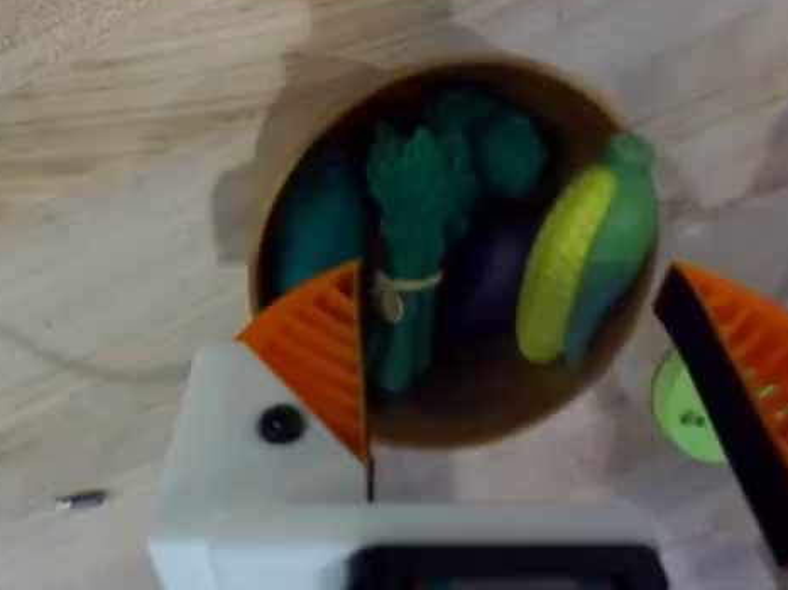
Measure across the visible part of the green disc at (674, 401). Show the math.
Real size: about 5.4 cm
Opposite edges: (660, 368), (701, 460)
Apparent size = sqrt((701 - 660)^2 + (460 - 368)^2) = 101 px
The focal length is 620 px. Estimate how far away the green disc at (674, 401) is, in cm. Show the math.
Distance = focal length * real size / apparent size = 620 * 5.4 / 101 = 33.1 cm
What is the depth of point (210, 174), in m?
0.283
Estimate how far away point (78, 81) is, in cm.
26.7
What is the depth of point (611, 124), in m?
0.190
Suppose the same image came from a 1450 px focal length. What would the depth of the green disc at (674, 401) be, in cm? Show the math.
Distance = focal length * real size / apparent size = 1450 * 5.4 / 101 = 77.5 cm
